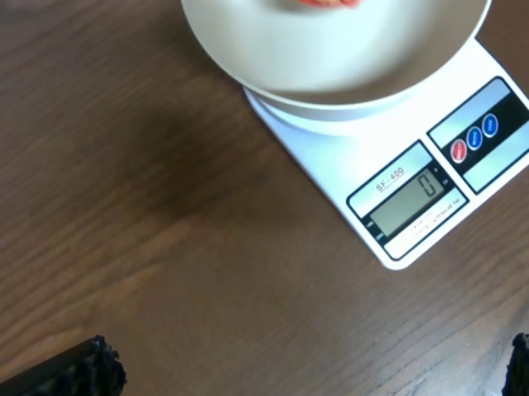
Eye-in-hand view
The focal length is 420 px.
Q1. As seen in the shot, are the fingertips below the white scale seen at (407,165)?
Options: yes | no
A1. yes

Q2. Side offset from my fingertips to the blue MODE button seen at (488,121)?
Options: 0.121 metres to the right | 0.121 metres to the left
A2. 0.121 metres to the right

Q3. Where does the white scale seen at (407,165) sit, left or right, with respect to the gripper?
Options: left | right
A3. right

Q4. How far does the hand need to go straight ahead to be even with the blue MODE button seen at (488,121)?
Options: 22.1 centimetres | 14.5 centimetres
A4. 22.1 centimetres

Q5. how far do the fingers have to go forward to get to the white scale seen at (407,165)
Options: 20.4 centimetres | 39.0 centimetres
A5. 20.4 centimetres

